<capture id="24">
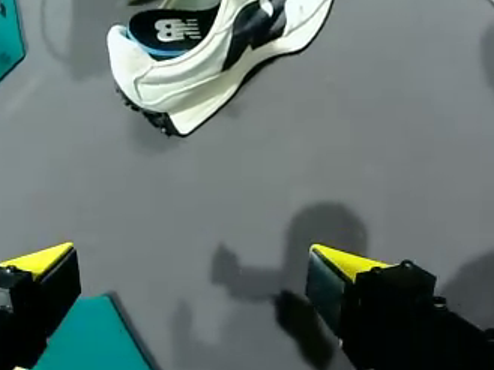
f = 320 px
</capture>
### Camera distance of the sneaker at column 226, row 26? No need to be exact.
24 cm

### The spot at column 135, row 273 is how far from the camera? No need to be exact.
29 cm

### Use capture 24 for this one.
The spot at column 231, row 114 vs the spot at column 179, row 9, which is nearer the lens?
the spot at column 179, row 9

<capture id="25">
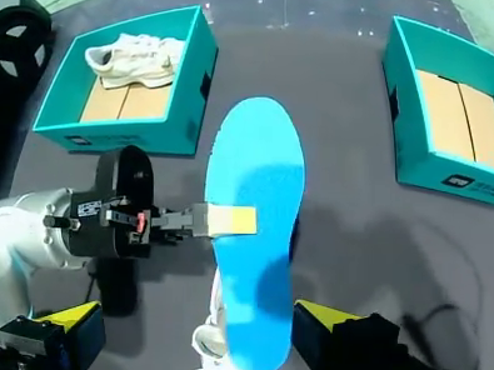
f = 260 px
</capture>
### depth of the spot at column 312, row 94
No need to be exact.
52 cm

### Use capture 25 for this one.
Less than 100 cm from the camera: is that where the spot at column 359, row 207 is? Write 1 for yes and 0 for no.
1

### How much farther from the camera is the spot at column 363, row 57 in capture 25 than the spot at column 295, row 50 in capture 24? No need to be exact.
21 cm

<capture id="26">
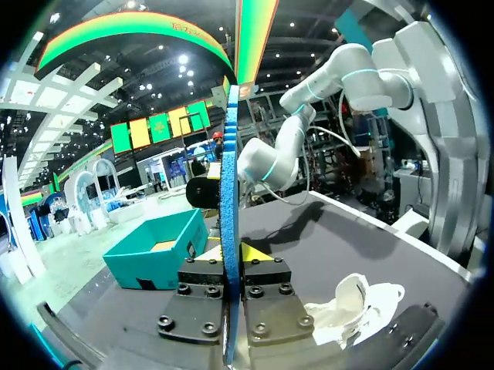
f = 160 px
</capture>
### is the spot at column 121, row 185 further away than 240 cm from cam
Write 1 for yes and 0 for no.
1

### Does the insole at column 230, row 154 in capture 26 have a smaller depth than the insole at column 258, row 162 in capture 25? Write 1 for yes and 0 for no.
1

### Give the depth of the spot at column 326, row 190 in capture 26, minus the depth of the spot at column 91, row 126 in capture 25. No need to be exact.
239 cm

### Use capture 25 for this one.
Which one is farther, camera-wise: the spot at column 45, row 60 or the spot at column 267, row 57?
the spot at column 45, row 60

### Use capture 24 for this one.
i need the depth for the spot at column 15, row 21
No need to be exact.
40 cm

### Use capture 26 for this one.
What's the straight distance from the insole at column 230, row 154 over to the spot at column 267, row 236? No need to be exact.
57 cm

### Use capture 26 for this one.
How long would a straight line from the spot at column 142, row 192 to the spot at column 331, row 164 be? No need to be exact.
622 cm

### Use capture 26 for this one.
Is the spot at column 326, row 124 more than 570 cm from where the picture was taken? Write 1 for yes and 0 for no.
0

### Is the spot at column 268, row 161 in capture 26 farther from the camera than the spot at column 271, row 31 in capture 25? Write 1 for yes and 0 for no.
0

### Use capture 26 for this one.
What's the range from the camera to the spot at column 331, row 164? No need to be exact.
271 cm

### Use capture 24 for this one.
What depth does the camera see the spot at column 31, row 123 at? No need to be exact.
35 cm

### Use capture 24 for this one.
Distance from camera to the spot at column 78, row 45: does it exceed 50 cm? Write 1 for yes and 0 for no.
0

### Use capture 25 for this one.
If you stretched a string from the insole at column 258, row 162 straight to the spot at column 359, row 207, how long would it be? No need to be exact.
29 cm

